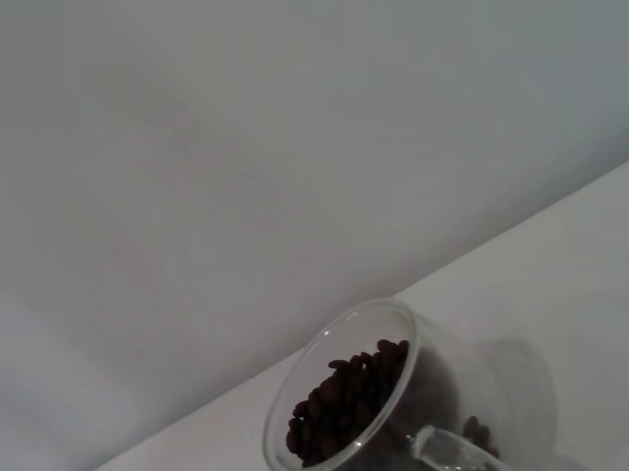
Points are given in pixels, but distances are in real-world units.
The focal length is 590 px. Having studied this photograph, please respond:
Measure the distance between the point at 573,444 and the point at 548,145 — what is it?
0.187 metres

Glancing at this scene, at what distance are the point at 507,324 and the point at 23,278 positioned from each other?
35.8cm

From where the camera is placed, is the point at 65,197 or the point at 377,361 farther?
the point at 65,197

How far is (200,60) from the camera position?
351mm

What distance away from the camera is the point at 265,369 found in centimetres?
46.6

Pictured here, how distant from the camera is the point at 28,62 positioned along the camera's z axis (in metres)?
0.361

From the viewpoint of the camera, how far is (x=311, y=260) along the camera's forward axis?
42.7 centimetres

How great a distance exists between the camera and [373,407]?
241mm

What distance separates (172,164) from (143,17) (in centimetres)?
9.3

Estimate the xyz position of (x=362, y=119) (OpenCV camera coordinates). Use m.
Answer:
(0.025, -0.072, 0.362)

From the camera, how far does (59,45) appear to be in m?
0.353

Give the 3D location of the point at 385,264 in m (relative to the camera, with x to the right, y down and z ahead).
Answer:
(0.046, 0.020, 0.423)

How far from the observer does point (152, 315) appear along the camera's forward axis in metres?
0.472

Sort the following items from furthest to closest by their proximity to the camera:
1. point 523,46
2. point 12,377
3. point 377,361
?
point 12,377 > point 523,46 > point 377,361

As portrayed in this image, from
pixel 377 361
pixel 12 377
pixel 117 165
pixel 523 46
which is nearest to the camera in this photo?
pixel 377 361

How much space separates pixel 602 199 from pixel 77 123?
1.037 feet

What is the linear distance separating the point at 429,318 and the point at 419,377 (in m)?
0.137

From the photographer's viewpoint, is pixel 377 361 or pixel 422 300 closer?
pixel 377 361

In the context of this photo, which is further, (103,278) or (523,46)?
(103,278)

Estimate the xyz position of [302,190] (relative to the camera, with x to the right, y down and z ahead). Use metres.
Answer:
(-0.013, -0.031, 0.395)

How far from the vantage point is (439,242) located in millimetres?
408

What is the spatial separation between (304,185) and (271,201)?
26 mm

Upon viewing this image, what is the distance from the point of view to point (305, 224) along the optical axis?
409 mm
